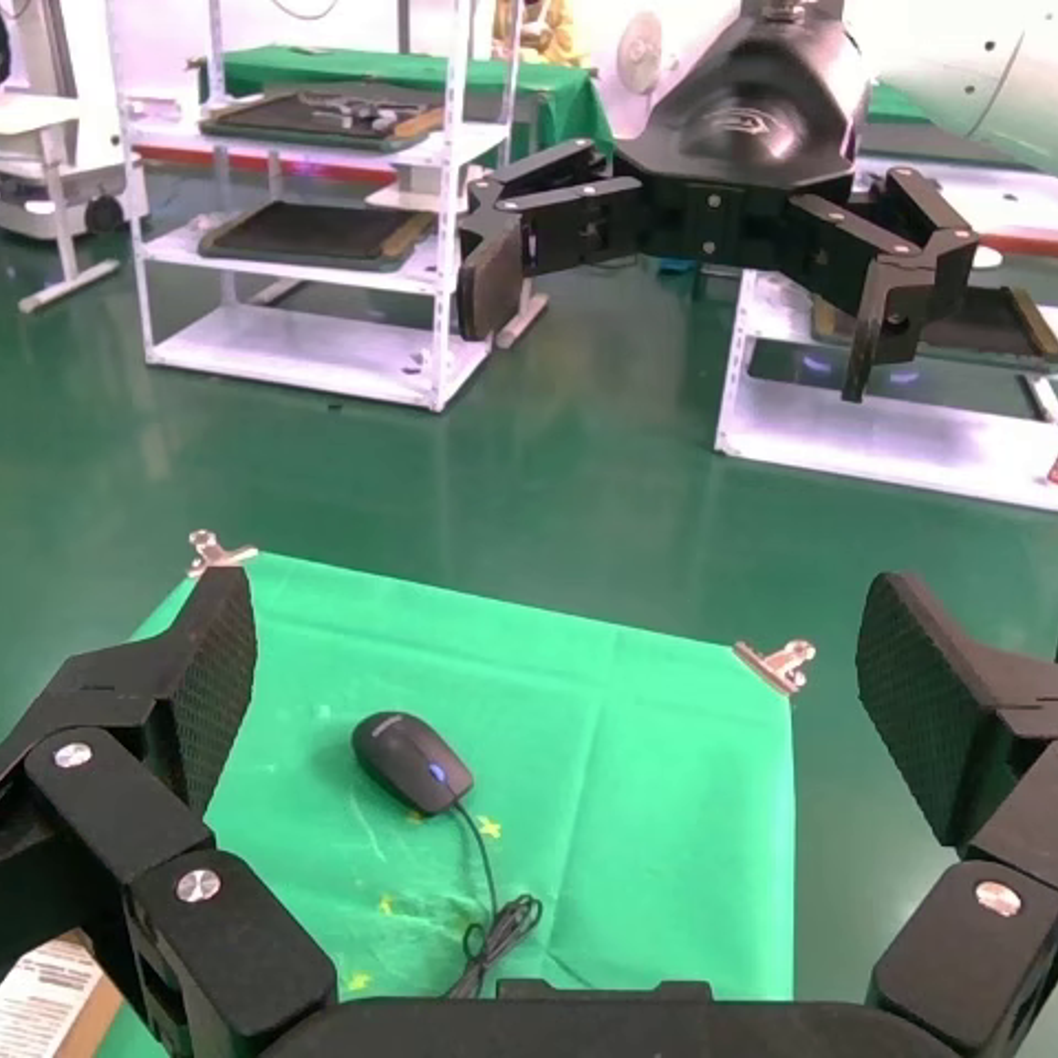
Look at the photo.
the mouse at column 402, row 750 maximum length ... 3 in
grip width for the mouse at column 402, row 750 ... 2 in
